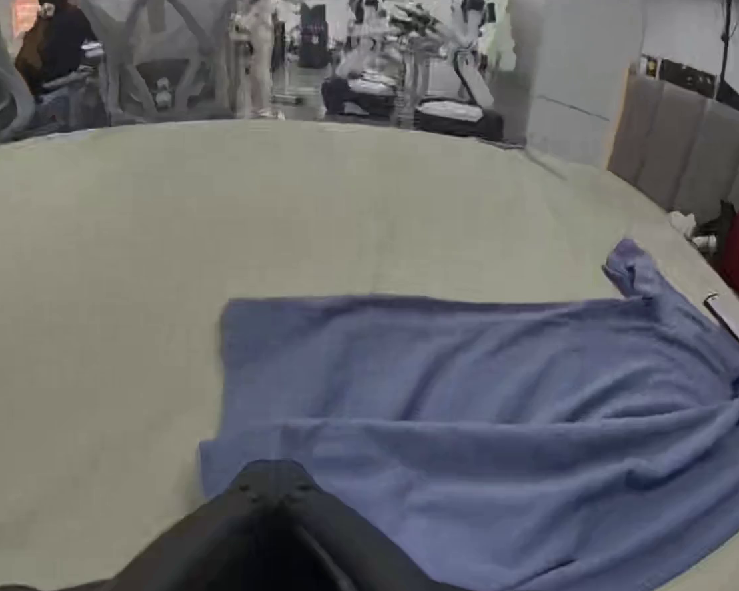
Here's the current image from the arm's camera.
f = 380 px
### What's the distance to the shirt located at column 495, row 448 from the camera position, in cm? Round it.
The depth is 22 centimeters.

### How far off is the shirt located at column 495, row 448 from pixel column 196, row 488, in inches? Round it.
About 7 inches, straight-line.

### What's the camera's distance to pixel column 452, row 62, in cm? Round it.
Estimated at 267 centimeters.

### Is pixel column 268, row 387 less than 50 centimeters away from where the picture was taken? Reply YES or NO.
YES

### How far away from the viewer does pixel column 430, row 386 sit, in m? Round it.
0.27 meters.

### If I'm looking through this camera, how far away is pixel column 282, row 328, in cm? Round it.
Pixel column 282, row 328 sits about 29 centimeters away.

